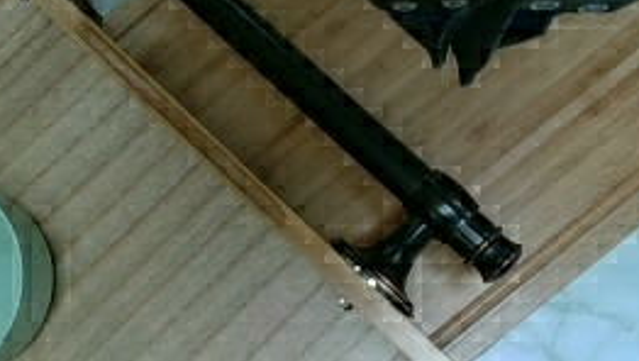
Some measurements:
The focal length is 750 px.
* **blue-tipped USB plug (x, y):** Not in view.
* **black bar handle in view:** Yes.
